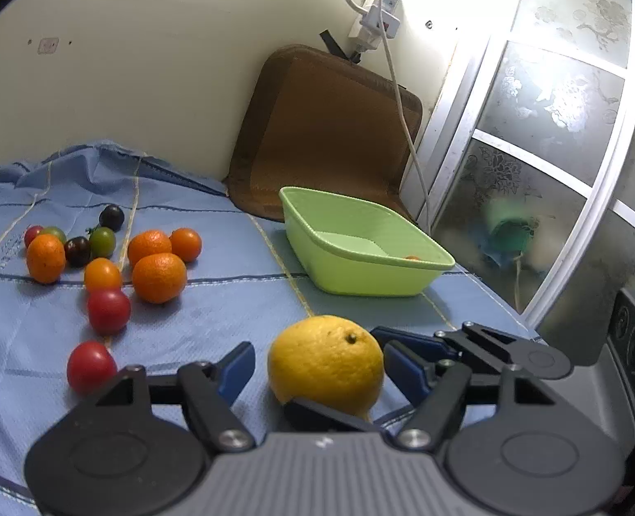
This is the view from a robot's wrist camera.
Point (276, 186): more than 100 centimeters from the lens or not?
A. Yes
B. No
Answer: B
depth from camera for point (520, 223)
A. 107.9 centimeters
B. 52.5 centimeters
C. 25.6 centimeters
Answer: B
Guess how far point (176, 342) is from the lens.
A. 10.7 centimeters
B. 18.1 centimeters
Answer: B
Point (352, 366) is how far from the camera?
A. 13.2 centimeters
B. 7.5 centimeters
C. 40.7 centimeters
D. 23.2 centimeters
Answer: A
